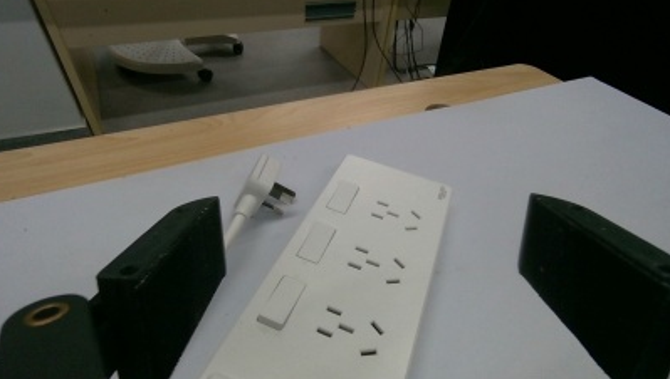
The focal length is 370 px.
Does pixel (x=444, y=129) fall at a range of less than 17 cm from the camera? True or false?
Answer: False.
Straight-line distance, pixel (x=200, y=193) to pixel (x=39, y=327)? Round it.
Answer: Roughly 23 cm.
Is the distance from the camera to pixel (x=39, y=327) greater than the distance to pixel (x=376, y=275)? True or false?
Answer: False.
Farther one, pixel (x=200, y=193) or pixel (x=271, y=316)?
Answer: Pixel (x=200, y=193).
